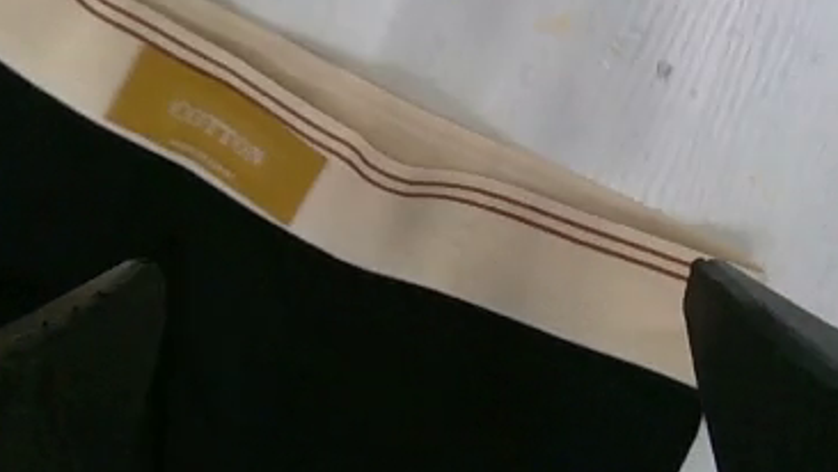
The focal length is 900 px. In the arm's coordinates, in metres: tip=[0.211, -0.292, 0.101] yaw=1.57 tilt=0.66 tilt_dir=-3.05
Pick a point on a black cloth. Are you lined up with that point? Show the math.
Black cloth: at (385, 470)
Where the gripper would land, going straight down: (463, 153)
Gap right in the image ~ -0.021 m
Gap up in the image ~ -0.091 m
Image right, in the arm's axes = (cos(yaw), sin(yaw)) = (cos(1.57), sin(1.57)) = (0.001, 1.000)
Image up, in the arm's axes = (-sin(yaw), cos(yaw)) = (-1.000, 0.001)
Move = gap right * image right + gap up * image up = -0.021 * (0.001, 1.000) + (-0.091) * (-1.000, 0.001) = (0.091, -0.021) m
New position = tip + move = (0.211, -0.292) + (0.091, -0.021) = (0.302, -0.313) m
Distance to move = sqrt(0.091**2 + (-0.021)**2) = 0.093 m
Lined up (within 0.02 m)? 0.093 >= 0.02, so no
